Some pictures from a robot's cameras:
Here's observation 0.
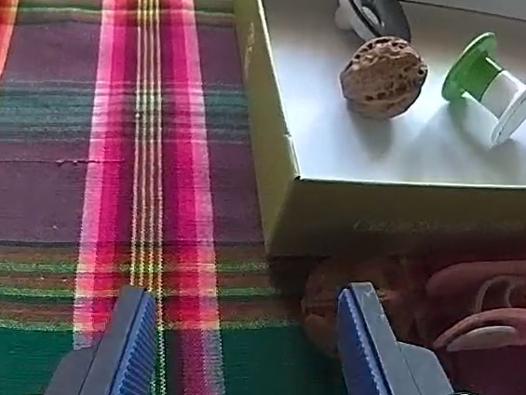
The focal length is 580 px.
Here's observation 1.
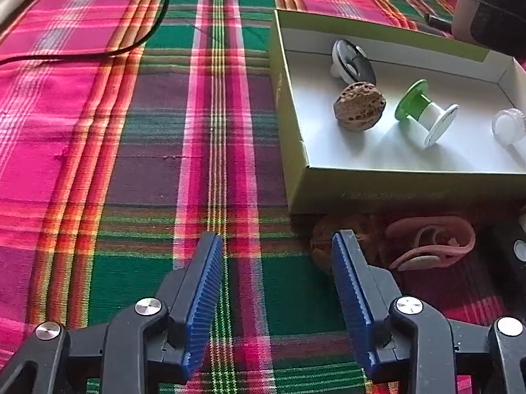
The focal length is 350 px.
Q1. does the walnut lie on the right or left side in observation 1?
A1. right

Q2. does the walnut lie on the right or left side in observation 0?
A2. right

